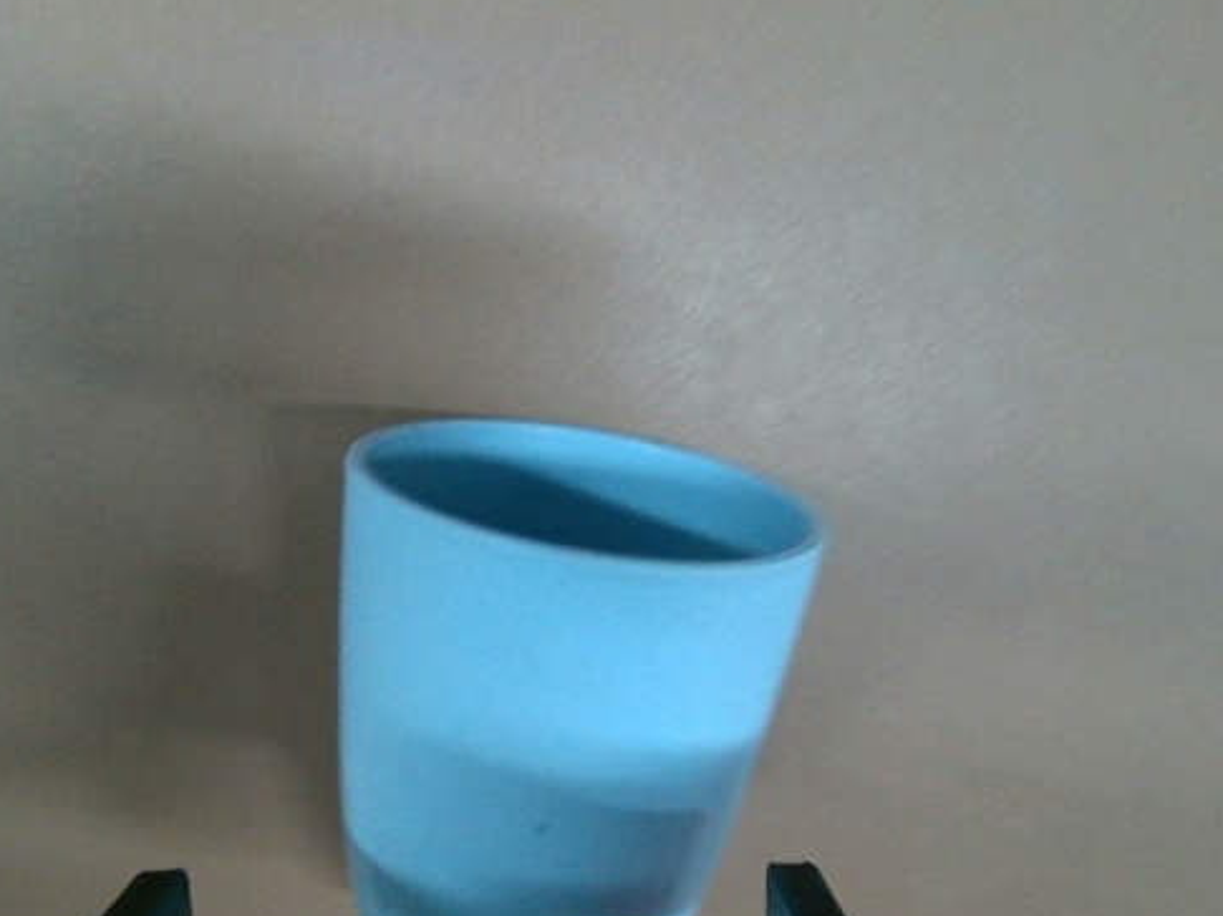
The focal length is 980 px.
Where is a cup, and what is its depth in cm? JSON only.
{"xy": [576, 601], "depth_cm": 13.5}
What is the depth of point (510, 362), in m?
0.188
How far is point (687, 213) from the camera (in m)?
0.183
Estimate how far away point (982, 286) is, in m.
0.189
